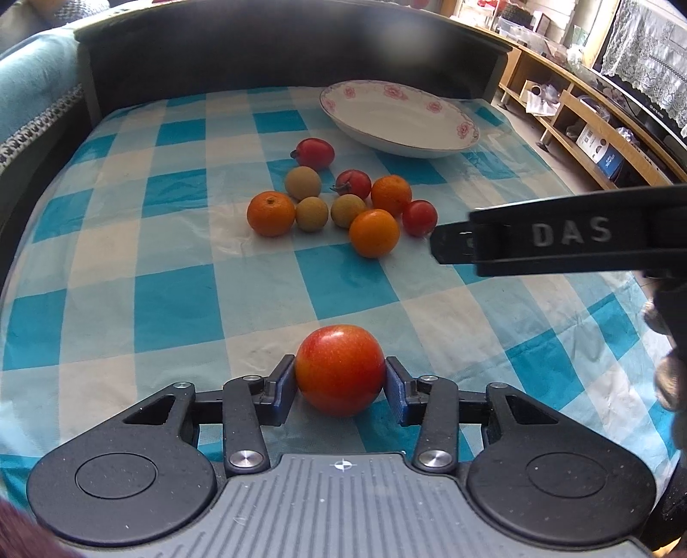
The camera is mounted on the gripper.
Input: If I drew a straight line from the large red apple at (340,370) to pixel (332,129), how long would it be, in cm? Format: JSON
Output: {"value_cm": 29.4}
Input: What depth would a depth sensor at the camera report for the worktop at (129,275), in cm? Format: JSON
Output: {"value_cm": 18.1}
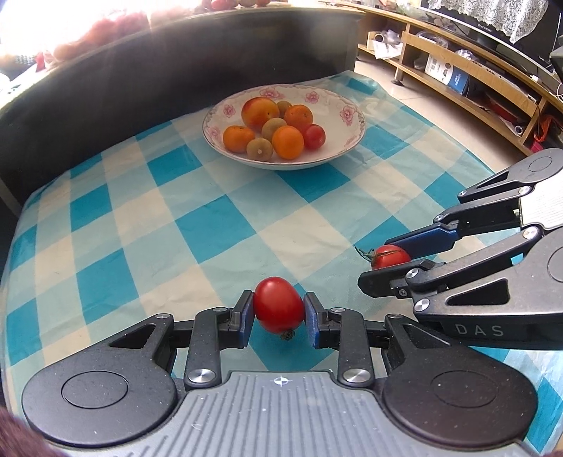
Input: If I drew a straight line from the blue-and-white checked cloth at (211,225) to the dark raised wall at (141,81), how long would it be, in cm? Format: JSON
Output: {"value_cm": 23.0}
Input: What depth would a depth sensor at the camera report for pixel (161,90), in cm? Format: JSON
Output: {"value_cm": 28.9}
